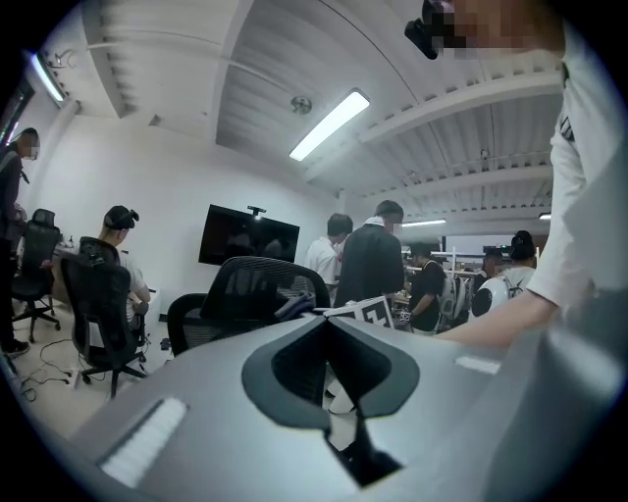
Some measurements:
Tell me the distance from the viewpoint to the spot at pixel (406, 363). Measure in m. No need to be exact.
I'd estimate 0.05 metres.
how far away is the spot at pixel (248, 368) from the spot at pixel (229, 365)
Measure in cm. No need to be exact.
About 1 centimetre apart.
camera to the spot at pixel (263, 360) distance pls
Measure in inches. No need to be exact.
It's 2 inches away.
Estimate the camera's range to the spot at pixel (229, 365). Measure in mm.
That's 48 millimetres.
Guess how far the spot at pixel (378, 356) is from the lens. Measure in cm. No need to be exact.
6 centimetres, roughly.
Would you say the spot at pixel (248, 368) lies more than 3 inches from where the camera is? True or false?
False
